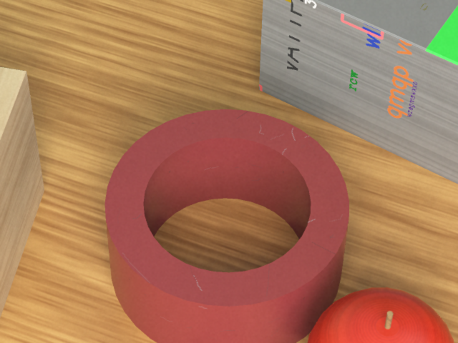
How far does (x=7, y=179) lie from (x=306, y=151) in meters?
0.139

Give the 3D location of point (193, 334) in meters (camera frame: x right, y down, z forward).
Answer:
(-0.016, 0.073, 0.637)

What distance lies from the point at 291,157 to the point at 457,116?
0.083 meters

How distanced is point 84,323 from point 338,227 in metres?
0.127

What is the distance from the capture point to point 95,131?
0.735 metres

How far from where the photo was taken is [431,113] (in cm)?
68.9

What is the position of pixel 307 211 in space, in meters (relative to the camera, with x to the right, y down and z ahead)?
(0.036, 0.019, 0.665)

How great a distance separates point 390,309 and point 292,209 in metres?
0.103

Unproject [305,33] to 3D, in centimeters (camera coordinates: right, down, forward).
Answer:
(3.8, -6.7, 69.9)

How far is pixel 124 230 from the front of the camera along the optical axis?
0.638m

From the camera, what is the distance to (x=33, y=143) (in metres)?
0.673

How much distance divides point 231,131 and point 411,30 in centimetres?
9.6

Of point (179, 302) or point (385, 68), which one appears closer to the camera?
point (179, 302)

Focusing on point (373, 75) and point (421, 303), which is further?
point (373, 75)

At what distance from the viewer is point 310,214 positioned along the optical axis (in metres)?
0.645

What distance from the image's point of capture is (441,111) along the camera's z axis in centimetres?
68.4

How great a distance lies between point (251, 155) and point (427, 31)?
10.1 centimetres

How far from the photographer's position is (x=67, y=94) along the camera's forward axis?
0.750 m

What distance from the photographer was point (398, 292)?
24.16 inches

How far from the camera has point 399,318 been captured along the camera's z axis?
598 mm

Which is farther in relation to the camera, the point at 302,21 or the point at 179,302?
the point at 302,21
